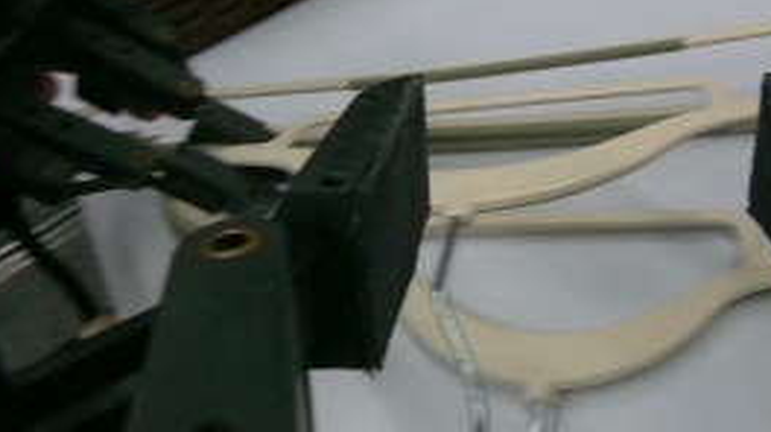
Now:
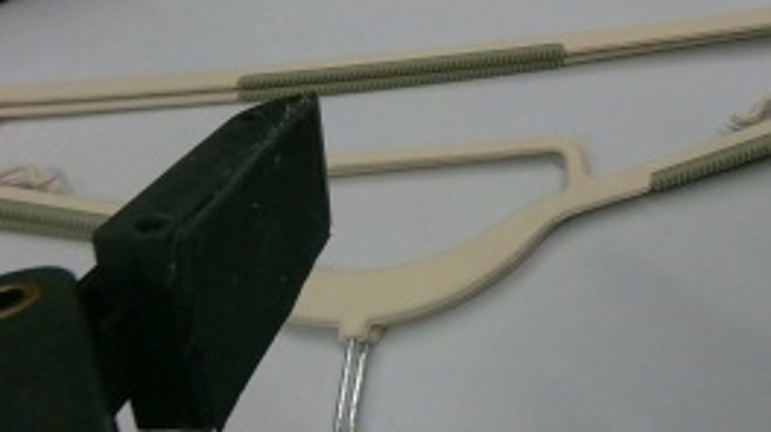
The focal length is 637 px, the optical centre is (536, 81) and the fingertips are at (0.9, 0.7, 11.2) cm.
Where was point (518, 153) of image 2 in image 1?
[688, 223]
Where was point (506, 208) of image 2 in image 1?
[683, 280]
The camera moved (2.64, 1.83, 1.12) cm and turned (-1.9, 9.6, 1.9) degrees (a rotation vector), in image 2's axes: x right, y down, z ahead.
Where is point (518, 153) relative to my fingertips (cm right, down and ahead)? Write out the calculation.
Same point in image 1: (688, 223)
Lens distortion: small
Without the rotation = (688, 223) rotated by (1.9, -9.6, -1.9) degrees = (582, 194)
Disparity in x = 582 - 518 = 64 px
Pixels from centre = 582 - 536 = 46 px
Depth = (focal length * move right - pixels from centre * move ahead) / disparity = (637 * 2.64 - 46 * 1.12) / 64 = (1681.68 - 51.52) / 64 = 1630.16 / 64 = 25.5 cm
Right of the camera = (x - centre x) * depth / focal length = (518 - 536) * 25.5 / 637 = -0.7 cm
Down from the camera = (y - centre y) * depth / focal length = (153 - 81) * 25.5 / 637 = 2.9 cm
Offset = (right, down, depth) - fingertips = (-0.7, 2.9, 25.5) - (0.9, 0.7, 11.2) = (-1.6, 2.2, 14.3) cm
If I closed now, would that point be between the fingertips? no
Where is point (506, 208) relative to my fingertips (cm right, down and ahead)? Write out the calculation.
Same point in image 1: (683, 280)
Lens distortion: small
Without the rotation = (683, 280) rotated by (1.9, -9.6, -1.9) degrees = (579, 249)
Disparity in x = 579 - 506 = 73 px
Pixels from centre = 579 - 536 = 43 px
Depth = (focal length * move right - pixels from centre * move ahead) / disparity = (637 * 2.64 - 43 * 1.12) / 73 = (1681.68 - 48.16) / 73 = 1633.52 / 73 = 22.4 cm
Right of the camera = (x - centre x) * depth / focal length = (506 - 536) * 22.4 / 637 = -1.1 cm
Down from the camera = (y - centre y) * depth / focal length = (208 - 81) * 22.4 / 637 = 4.5 cm
Offset = (right, down, depth) - fingertips = (-1.1, 4.5, 22.4) - (0.9, 0.7, 11.2) = (-2.0, 3.8, 11.2) cm
If I closed now, would that point be between the fingertips? no
